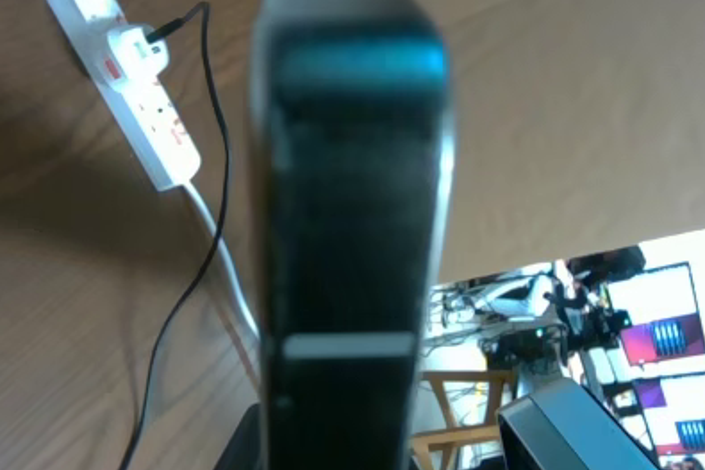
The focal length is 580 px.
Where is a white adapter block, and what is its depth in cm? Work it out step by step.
Position in the image: (124, 67)
Edges: (102, 94), (168, 55)
Apparent size = sqrt((168 - 102)^2 + (94 - 55)^2) = 77 px
Real size ≈ 7.0 cm
Distance = focal length * real size / apparent size = 580 * 7.0 / 77 = 52.7 cm
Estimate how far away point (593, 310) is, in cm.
221.7
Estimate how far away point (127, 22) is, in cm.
58.9
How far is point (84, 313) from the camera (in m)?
0.47
